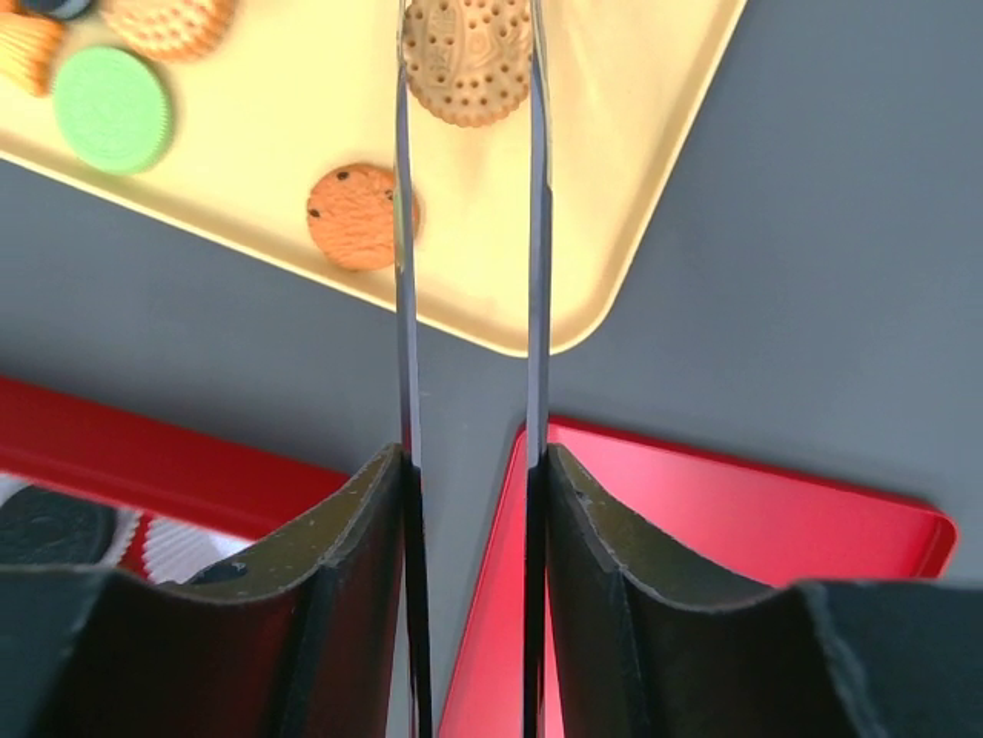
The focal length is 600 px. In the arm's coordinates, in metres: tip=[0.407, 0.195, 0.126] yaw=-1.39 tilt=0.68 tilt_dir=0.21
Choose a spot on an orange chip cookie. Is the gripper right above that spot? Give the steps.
Orange chip cookie: at (466, 46)
Where the gripper would land: (486, 371)
Error right in the picture ≈ -0.006 m
Error up in the picture ≈ 0.112 m
Picture right, in the arm's axes = (cos(yaw), sin(yaw)) = (cos(-1.39), sin(-1.39)) = (0.180, -0.984)
Picture up, in the arm's axes = (-sin(yaw), cos(yaw)) = (0.984, 0.180)
Move = error right * picture right + error up * picture up = -0.006 * (0.180, -0.984) + 0.112 * (0.984, 0.180) = (0.109, 0.026) m
Target = tip + move = (0.407, 0.195) + (0.109, 0.026) = (0.516, 0.221) m
Distance to move = sqrt(0.109^2 + 0.026^2) = 0.112 m
Lined up (within 0.02 m)? 0.112 >= 0.02, so no
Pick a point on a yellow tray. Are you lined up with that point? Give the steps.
Yellow tray: at (287, 103)
Where the gripper would land: (486, 371)
Error right in the picture ≈ -0.076 m
Error up in the picture ≈ 0.105 m
Picture right, in the arm's axes = (cos(yaw), sin(yaw)) = (cos(-1.39), sin(-1.39)) = (0.180, -0.984)
Picture up, in the arm's axes = (-sin(yaw), cos(yaw)) = (0.984, 0.180)
Move = error right * picture right + error up * picture up = -0.076 * (0.180, -0.984) + 0.105 * (0.984, 0.180) = (0.090, 0.094) m
Target = tip + move = (0.407, 0.195) + (0.090, 0.094) = (0.497, 0.289) m
Distance to move = sqrt(0.090^2 + 0.094^2) = 0.130 m
Lined up (within 0.02 m)? 0.130 >= 0.02, so no
